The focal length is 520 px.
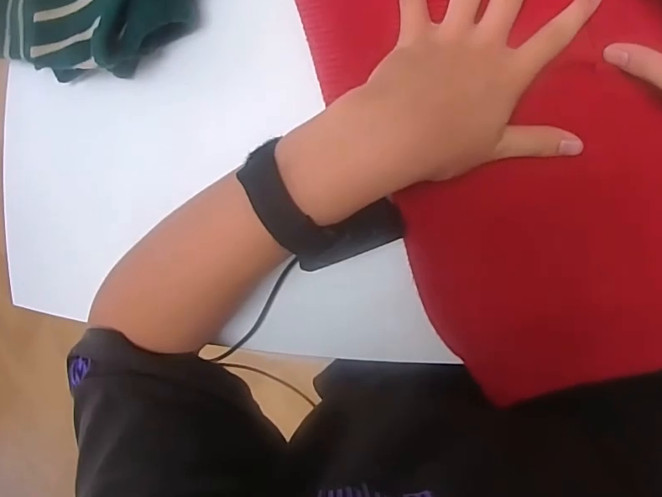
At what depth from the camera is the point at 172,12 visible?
335 millimetres

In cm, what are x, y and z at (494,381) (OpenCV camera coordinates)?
(10.8, 9.4, 33.6)

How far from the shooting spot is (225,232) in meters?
0.325

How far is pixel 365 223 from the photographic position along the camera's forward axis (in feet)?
1.001

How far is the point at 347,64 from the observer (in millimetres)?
307

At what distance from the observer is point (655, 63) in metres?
0.254

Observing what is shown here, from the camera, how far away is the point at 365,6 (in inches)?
12.09

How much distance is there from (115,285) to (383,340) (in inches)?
17.34

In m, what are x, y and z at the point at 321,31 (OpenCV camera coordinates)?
(-0.012, -0.137, 0.312)

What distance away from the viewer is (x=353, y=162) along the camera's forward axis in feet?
0.843

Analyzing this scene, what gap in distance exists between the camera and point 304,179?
26.3 centimetres

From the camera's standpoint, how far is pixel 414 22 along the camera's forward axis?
302 millimetres

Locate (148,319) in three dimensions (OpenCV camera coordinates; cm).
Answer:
(-13.1, 5.1, 34.6)
